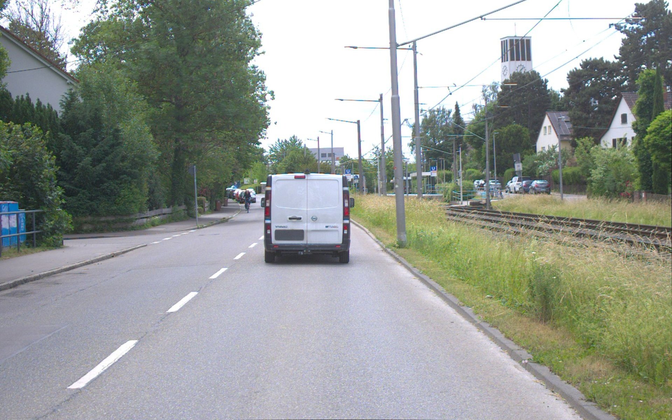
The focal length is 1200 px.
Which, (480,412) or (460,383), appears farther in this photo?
(460,383)

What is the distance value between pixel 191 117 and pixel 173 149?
3.07m

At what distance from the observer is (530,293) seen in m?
14.6

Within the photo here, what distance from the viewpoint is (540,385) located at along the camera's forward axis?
31.9ft

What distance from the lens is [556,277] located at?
13.1m

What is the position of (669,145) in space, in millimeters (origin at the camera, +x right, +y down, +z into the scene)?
(19106, -3413, 68333)

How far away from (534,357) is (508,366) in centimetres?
38

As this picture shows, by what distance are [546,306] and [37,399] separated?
614 centimetres

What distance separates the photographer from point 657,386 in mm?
8630

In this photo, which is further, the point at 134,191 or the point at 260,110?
the point at 260,110

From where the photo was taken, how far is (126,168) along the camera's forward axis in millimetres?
54917

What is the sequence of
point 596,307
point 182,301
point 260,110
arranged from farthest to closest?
point 260,110 → point 182,301 → point 596,307

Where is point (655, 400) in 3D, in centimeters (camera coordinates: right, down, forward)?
(222, 134, 826)

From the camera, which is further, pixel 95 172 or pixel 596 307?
pixel 95 172

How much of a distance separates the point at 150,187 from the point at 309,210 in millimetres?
31943

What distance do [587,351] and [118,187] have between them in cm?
4499

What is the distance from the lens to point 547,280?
42.1ft

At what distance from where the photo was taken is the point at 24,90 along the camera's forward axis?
6196 centimetres

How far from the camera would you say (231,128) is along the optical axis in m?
72.4

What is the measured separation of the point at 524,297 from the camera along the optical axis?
14.5 metres

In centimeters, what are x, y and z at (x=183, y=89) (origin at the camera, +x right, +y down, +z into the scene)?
(-837, -643, 6693)

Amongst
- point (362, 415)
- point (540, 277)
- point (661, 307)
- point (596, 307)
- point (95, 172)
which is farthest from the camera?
point (95, 172)

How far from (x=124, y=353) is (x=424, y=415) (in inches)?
164
